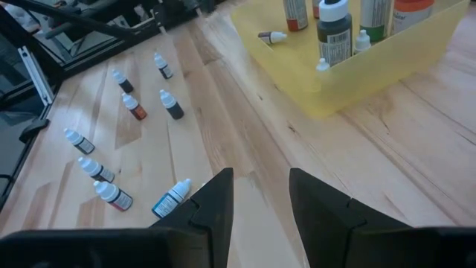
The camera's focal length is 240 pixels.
Need to move the gripper toward the white cap at (x=331, y=16) — which way sideways should it go?
Right
Tell me: does a rightward step of the gripper take it toward the dark white-capped dropper bottle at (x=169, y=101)? Return a boolean.
False
The dark white-capped dropper bottle won't move. To reach it, does the white cap at (x=331, y=16) go up or down in the image?
Down
Does pushing the gripper 5 inches ahead make its fingertips undershoot the dark white-capped dropper bottle? Return a boolean.
True
